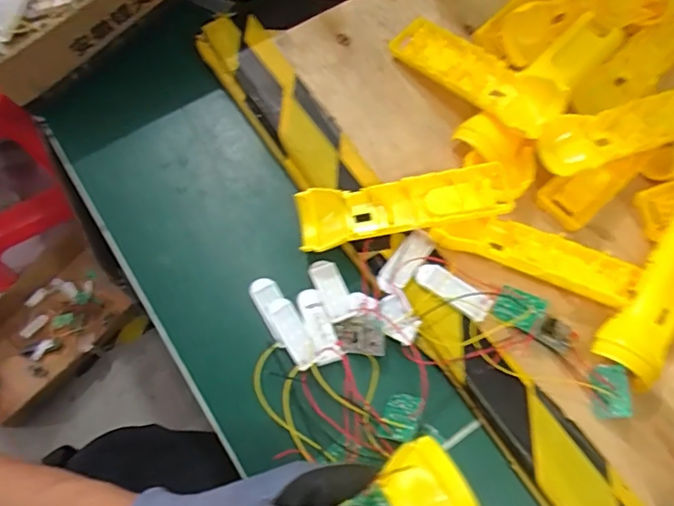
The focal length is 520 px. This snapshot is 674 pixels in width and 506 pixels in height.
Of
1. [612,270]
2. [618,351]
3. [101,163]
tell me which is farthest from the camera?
[101,163]

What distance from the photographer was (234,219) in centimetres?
43.1

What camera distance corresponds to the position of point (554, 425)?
0.364 metres

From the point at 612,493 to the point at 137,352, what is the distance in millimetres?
982

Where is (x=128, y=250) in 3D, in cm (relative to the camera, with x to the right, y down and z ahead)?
(-16.6, -0.2, 41.7)

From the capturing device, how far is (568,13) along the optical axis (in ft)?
1.535

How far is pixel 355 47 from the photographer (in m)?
0.489

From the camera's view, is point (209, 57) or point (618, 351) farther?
point (209, 57)

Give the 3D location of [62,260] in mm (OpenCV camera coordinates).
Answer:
(-602, 17, 1147)

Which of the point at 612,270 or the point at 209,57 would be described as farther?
the point at 209,57

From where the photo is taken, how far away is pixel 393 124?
0.465 meters

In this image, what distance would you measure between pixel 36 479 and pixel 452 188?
34.8cm

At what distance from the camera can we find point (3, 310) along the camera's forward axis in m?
1.127

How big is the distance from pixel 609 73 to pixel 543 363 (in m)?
0.277

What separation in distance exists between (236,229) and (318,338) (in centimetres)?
11.3

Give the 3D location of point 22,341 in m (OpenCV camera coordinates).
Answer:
(-0.658, 0.186, 1.093)

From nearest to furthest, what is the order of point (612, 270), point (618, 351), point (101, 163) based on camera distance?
point (618, 351), point (612, 270), point (101, 163)

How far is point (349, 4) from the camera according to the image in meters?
0.508

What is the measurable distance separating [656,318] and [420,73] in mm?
273

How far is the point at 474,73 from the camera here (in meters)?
0.448

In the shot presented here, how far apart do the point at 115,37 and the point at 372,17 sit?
234mm

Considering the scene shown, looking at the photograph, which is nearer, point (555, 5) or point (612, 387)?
point (612, 387)

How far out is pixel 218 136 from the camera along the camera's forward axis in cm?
45.8
